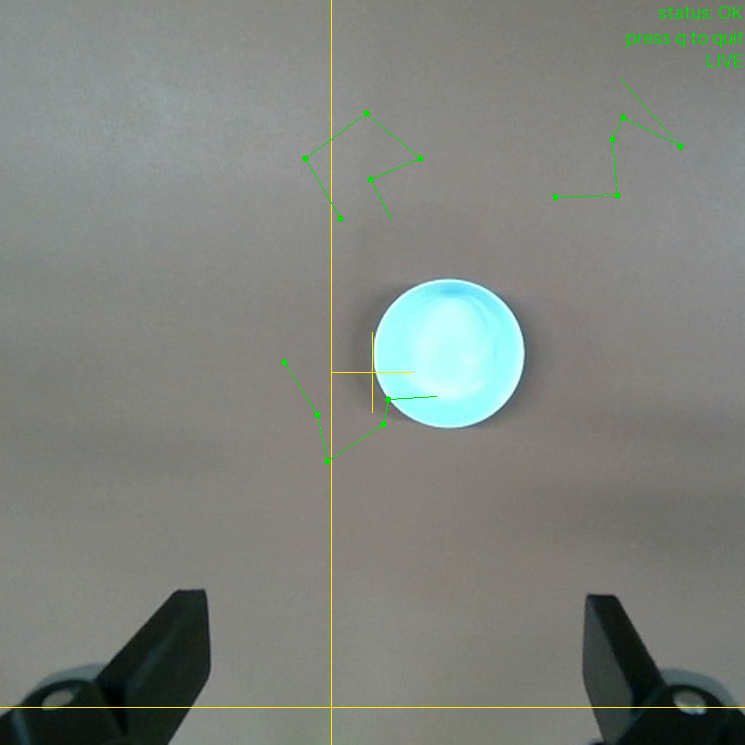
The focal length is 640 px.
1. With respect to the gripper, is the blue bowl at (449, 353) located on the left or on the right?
That's right.
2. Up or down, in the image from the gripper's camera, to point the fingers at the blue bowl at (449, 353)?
The answer is up.
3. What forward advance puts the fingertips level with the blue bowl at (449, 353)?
Around 39 cm to go.
